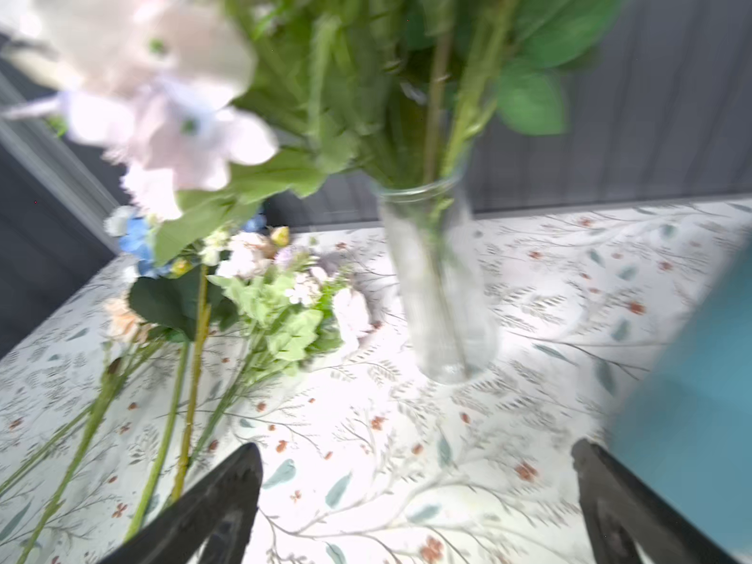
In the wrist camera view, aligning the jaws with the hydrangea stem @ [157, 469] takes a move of 10 inches to the left and 8 inches down.
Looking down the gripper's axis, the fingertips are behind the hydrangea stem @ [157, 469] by 5 inches.
